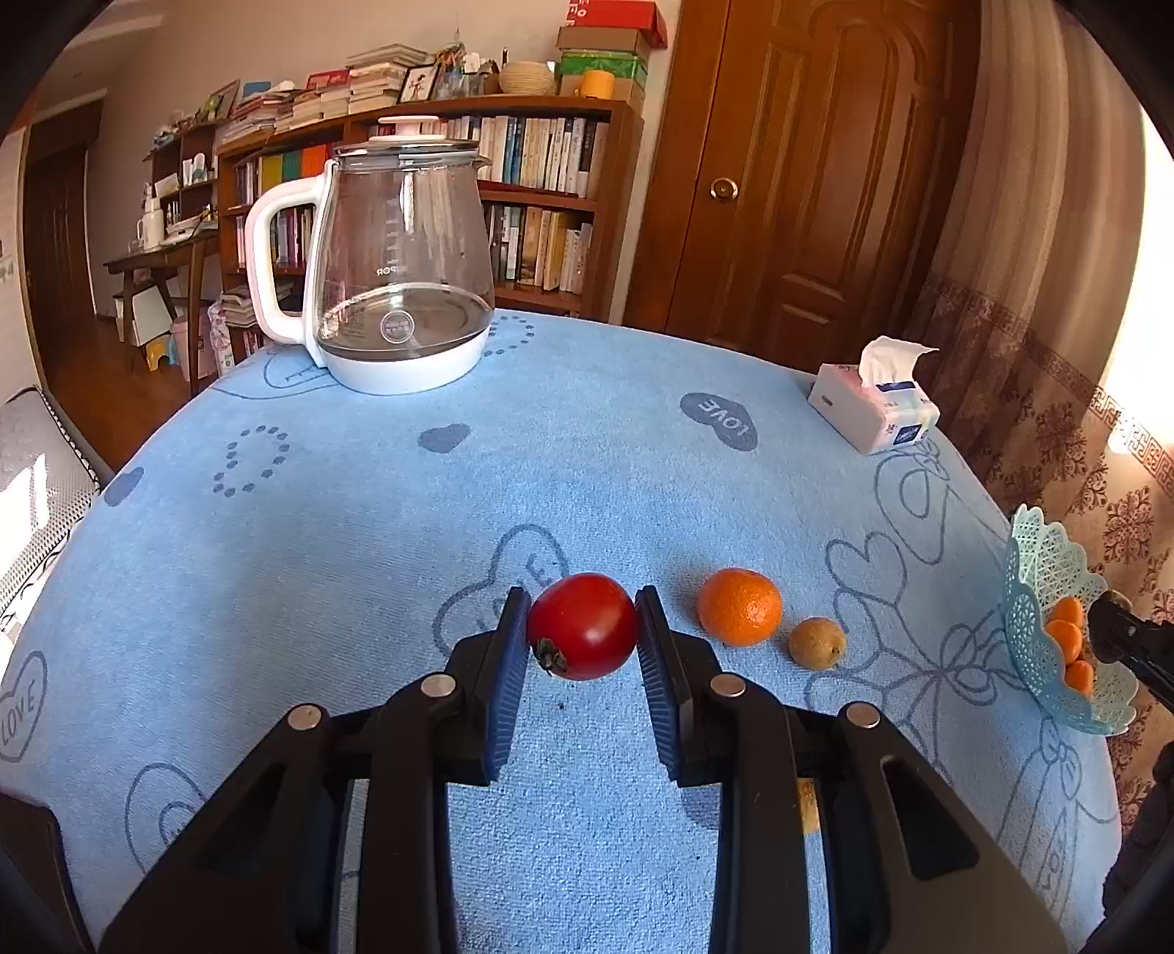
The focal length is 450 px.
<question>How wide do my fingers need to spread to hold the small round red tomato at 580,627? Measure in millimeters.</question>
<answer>28</answer>
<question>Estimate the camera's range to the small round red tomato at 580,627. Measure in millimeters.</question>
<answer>104</answer>
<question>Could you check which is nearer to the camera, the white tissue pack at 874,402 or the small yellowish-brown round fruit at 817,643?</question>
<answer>small yellowish-brown round fruit</answer>
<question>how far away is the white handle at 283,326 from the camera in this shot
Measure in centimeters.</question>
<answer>28</answer>
